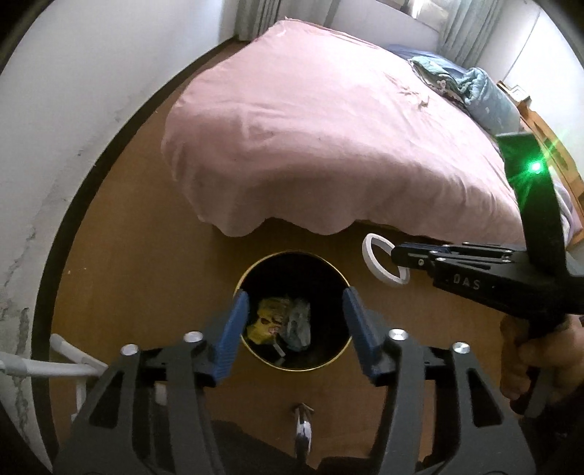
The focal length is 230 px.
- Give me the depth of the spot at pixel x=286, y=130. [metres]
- I'd estimate 0.368 m.
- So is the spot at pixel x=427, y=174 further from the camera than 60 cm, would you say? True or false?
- False.
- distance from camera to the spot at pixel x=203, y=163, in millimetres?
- It's 375 mm away.
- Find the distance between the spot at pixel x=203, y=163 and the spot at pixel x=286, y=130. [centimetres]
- Around 16.3 cm, point to point.
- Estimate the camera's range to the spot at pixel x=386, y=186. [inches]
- The spot at pixel x=386, y=186 sits about 16.2 in away.
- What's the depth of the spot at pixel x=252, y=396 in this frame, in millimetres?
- It's 492 mm away.
